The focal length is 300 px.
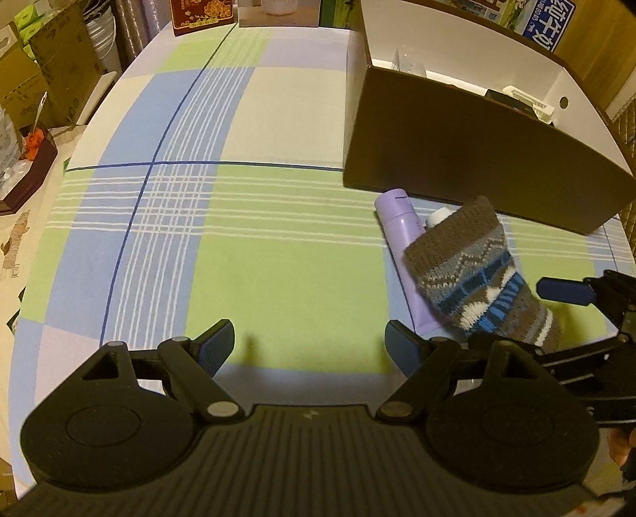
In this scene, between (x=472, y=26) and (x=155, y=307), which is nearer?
(x=155, y=307)

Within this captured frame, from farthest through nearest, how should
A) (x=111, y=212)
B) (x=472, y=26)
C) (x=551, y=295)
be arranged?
(x=472, y=26)
(x=111, y=212)
(x=551, y=295)

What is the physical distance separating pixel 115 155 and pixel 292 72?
9.35 inches

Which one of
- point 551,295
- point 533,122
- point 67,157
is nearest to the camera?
point 533,122

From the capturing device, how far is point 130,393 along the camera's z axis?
0.058 m

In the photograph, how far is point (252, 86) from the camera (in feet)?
1.021

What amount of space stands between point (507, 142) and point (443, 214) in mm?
81

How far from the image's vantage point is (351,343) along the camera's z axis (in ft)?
0.659

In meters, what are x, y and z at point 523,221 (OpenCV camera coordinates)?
(0.230, -0.034, 0.258)

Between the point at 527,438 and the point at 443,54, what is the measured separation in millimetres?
450

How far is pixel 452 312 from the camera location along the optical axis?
17.8cm

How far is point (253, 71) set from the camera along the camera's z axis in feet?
1.068

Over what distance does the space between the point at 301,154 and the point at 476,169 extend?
159 mm

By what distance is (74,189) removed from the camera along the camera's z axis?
241 mm

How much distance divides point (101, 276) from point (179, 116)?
194 mm

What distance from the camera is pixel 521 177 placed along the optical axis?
205 mm

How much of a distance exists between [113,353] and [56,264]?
0.221 metres

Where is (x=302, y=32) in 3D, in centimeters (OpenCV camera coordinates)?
(-1.3, -35.5, 38.2)

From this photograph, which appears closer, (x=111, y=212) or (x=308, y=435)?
(x=308, y=435)

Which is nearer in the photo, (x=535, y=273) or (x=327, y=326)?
(x=327, y=326)

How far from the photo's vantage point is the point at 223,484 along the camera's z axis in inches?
1.50

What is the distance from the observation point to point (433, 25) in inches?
11.09

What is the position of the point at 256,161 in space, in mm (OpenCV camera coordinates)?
(-50, -85, 264)
